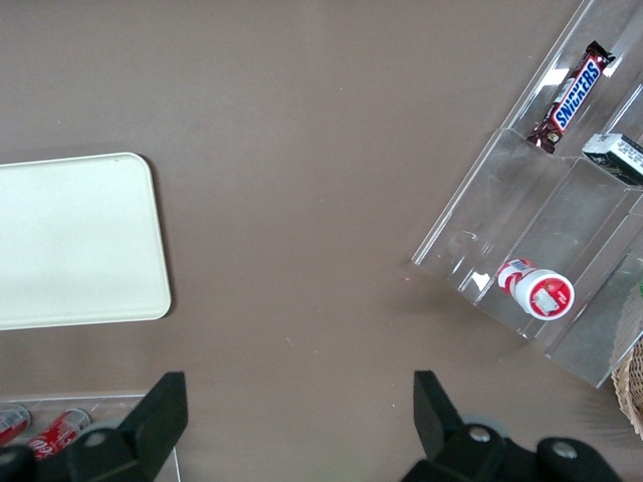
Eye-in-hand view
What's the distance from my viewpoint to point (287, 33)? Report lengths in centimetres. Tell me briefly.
The range from the camera to point (287, 33) is 55.7 cm.

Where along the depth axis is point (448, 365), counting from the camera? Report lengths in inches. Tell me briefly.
The distance between the lens and point (448, 365) is 24.6 in.

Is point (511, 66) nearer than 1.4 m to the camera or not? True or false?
true

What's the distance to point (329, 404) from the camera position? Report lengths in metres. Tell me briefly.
The distance from the camera to point (329, 404) is 0.648 m.

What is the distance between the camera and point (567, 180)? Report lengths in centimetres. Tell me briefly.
The distance between the lens and point (567, 180) is 56.1 cm.

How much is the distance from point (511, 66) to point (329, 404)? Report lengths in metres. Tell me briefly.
The actual distance between point (511, 66) and point (329, 404) is close to 0.570 m.

